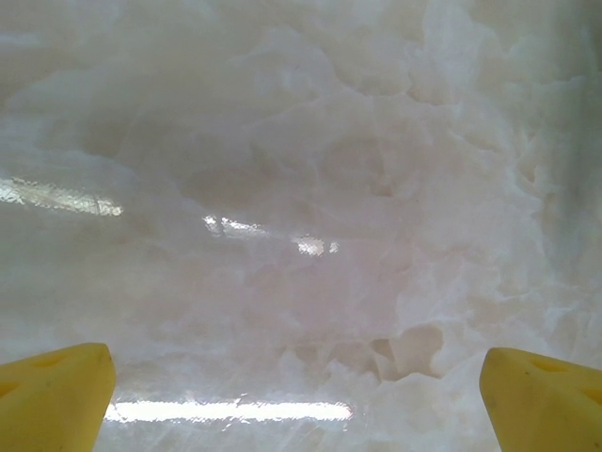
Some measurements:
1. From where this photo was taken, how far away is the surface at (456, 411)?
Roughly 18.6 cm.
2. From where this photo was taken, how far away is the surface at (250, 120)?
Roughly 13.9 cm.
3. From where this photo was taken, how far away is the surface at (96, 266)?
Roughly 12.7 cm.
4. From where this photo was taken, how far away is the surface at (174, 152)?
Roughly 13.1 cm.
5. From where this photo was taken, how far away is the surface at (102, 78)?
Roughly 12.1 cm.
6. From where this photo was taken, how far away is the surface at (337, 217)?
Roughly 15.4 cm.
